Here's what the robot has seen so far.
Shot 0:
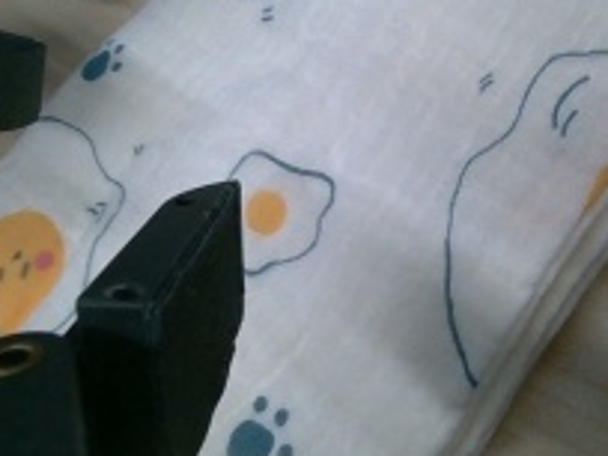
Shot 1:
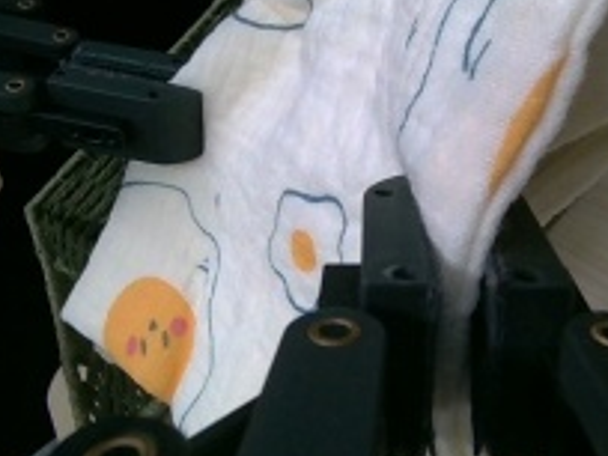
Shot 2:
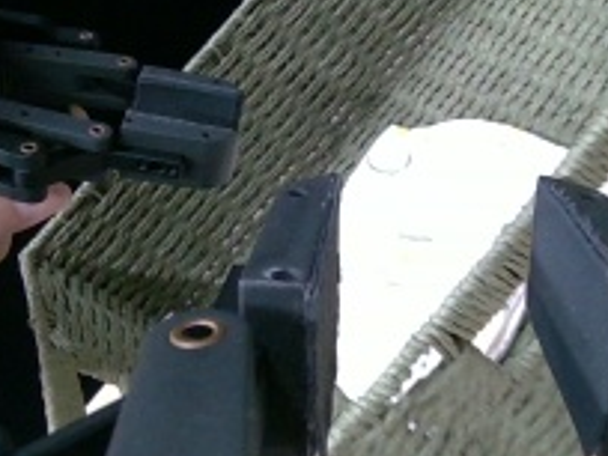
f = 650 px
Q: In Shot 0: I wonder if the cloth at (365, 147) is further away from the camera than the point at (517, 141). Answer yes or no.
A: yes
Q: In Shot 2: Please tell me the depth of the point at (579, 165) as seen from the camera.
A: approx. 17.6 cm
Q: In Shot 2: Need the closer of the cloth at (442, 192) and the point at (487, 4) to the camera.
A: the cloth at (442, 192)
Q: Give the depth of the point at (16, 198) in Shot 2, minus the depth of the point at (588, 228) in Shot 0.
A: 11.0 cm
